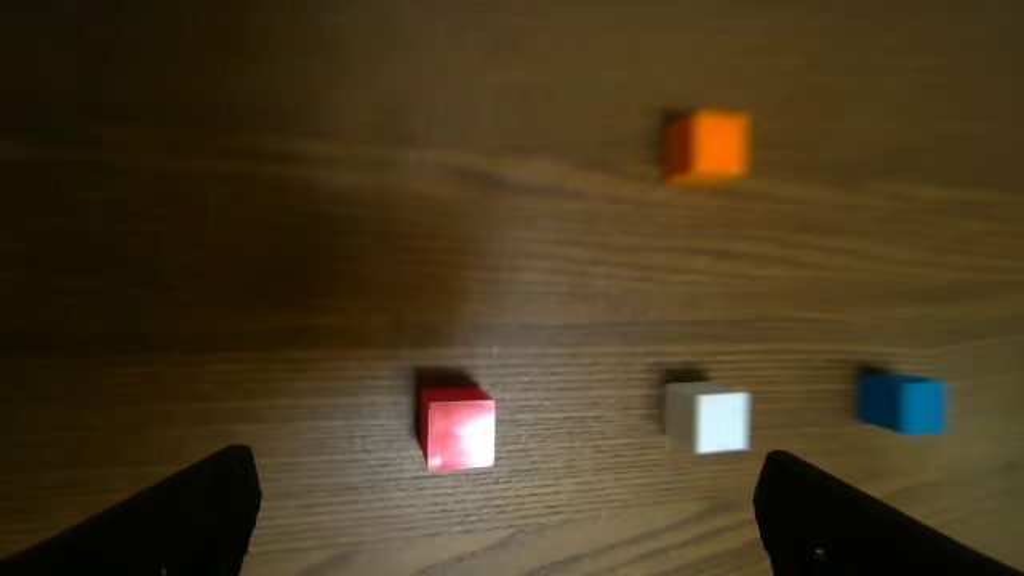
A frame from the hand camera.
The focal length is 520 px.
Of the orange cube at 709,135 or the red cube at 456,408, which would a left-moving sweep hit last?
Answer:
the red cube
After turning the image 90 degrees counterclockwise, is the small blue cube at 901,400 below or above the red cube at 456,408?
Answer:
above
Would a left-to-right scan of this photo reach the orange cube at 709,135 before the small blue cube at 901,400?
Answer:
yes
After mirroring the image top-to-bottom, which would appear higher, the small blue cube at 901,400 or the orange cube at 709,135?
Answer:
the small blue cube
